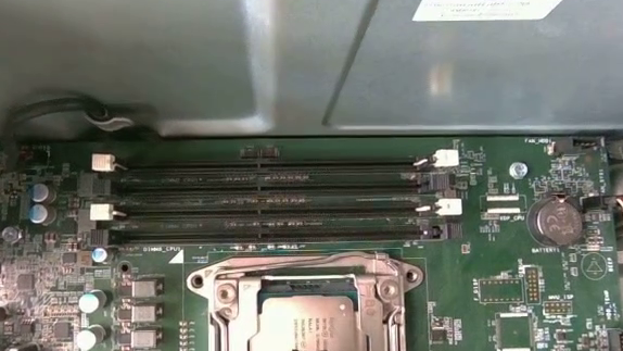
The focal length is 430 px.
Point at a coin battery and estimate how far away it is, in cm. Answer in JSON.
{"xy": [556, 222], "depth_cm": 18.9}
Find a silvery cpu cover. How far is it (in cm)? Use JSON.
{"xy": [304, 335], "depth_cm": 17.9}
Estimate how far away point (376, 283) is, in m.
0.18
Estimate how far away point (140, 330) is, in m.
0.18
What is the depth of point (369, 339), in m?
0.18
